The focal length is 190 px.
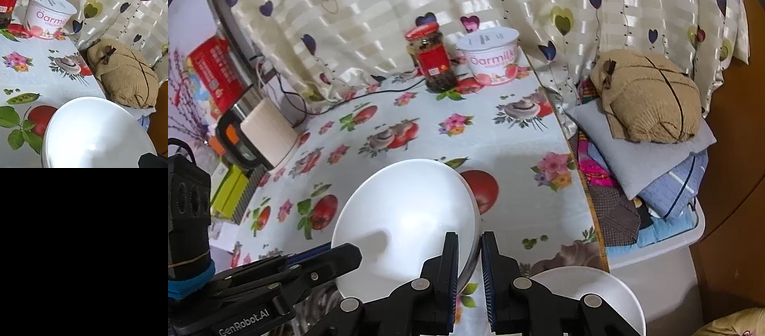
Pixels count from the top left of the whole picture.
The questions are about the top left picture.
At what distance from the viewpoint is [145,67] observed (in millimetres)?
693

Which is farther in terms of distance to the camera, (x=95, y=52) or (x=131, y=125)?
(x=95, y=52)

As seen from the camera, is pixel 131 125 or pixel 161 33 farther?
pixel 161 33

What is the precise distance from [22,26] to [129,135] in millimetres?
362

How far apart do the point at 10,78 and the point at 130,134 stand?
201mm

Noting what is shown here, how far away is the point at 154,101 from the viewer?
64.6 centimetres

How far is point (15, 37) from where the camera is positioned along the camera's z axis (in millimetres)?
374

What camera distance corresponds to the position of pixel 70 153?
0.156m

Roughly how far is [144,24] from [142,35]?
65 mm

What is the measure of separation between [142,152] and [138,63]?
538 mm

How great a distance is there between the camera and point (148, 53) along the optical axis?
2.800 feet

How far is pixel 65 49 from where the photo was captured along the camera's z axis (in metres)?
0.435

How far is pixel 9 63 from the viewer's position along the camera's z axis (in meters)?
0.306

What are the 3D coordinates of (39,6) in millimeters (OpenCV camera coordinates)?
(-84, -165, 364)

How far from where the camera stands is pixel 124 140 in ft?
0.590

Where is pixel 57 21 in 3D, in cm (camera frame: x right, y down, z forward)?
(-5.3, -13.9, 39.3)

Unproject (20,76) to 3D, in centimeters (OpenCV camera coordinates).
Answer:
(-10.3, -1.5, 29.7)

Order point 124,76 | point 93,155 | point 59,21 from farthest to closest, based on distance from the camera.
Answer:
point 124,76, point 59,21, point 93,155

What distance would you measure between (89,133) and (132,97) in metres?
0.454

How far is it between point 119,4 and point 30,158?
525 millimetres

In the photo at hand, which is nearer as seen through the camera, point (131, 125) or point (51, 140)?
point (51, 140)

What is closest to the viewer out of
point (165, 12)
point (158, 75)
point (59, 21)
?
point (59, 21)

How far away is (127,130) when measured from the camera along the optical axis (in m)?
0.180
